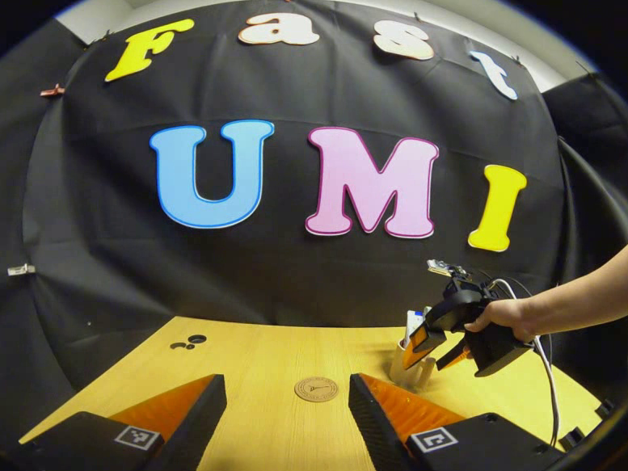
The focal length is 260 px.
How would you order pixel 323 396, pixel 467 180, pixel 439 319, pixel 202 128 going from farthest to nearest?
pixel 467 180 → pixel 202 128 → pixel 323 396 → pixel 439 319

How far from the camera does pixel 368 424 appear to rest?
9.6cm

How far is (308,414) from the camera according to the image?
0.344 meters

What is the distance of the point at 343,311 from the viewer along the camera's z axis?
724mm

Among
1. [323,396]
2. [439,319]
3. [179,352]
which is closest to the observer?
[439,319]

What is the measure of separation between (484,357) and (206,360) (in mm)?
549

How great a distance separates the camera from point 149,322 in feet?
2.093

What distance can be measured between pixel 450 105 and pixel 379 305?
73.7cm

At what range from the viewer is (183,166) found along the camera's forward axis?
57.7 cm

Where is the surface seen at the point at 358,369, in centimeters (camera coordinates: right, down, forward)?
(10.7, 33.6, 50.3)

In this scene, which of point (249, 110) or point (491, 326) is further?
point (249, 110)

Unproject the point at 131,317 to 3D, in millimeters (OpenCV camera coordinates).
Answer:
(-551, 271, 603)

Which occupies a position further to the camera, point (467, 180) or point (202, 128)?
point (467, 180)

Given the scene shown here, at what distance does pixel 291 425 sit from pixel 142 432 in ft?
1.227

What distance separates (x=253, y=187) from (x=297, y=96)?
1.020 feet

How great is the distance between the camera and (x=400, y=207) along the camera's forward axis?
671mm

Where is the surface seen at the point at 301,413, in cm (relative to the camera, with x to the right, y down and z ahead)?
(-1.3, 34.6, 34.8)

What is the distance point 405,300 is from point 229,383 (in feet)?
1.792

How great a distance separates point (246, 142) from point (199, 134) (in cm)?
13.1

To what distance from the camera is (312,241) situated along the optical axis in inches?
26.22

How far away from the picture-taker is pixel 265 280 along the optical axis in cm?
68.8

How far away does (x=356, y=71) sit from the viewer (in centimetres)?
60.6
